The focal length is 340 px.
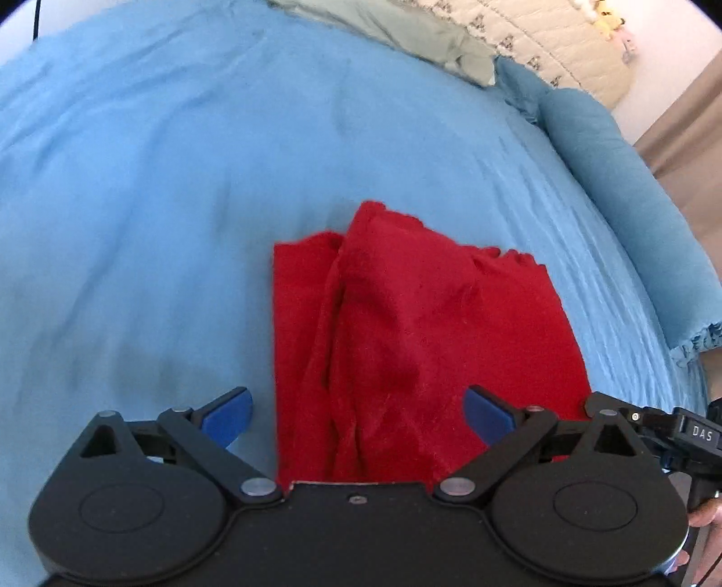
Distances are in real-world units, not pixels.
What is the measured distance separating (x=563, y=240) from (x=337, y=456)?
45.8cm

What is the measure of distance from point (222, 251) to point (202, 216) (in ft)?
0.100

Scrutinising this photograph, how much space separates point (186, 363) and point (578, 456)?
157mm

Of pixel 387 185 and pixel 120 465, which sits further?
pixel 387 185

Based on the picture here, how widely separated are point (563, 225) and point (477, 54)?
27.07 inches

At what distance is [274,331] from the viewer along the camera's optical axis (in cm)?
16.6

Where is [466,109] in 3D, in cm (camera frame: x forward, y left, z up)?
(55.4, -19.6, 43.2)

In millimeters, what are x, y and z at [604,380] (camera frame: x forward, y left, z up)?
(306, -266, -64)

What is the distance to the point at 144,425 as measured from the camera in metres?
0.083

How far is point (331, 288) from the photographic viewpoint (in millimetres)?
168

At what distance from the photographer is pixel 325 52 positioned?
40.7 centimetres

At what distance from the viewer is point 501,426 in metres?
0.107

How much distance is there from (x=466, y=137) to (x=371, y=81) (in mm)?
172

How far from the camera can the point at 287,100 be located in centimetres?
28.3

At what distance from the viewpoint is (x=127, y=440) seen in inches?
2.70

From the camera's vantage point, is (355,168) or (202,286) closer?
(202,286)

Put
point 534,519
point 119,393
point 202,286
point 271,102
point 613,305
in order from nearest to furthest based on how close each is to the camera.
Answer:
point 534,519, point 119,393, point 202,286, point 271,102, point 613,305

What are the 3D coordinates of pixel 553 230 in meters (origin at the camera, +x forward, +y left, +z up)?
(0.428, -0.273, 0.137)

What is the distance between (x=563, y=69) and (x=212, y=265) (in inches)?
64.60

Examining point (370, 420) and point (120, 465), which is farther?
point (370, 420)

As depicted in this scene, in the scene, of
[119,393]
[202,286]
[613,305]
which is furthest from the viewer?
[613,305]

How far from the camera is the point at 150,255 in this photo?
0.152m

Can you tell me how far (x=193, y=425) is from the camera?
8.3cm
